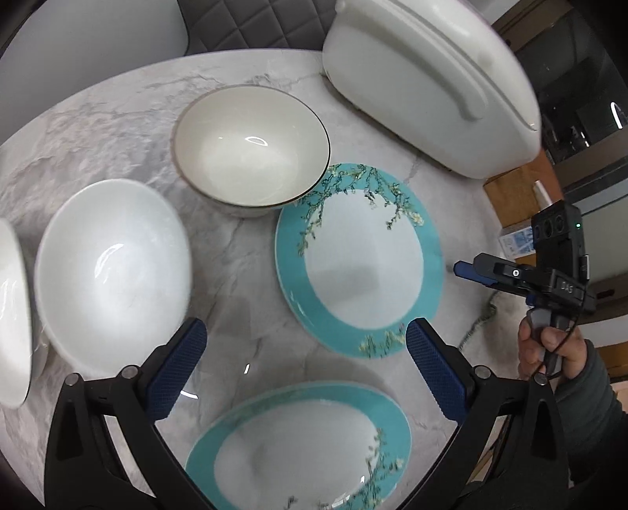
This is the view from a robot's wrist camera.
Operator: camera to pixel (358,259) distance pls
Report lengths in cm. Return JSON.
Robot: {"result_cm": 21.6}
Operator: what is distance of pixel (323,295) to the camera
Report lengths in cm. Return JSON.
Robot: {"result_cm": 19.5}
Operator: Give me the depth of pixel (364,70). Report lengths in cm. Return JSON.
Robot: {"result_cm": 17.8}
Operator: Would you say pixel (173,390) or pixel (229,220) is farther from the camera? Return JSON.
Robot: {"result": "pixel (229,220)"}
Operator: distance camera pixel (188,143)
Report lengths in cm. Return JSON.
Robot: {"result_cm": 15.1}
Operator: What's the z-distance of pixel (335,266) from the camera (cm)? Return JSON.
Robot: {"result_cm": 20.6}
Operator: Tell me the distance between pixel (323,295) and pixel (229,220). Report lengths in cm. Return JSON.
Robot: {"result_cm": 9.7}
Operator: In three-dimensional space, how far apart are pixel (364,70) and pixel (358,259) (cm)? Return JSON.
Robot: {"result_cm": 18.5}
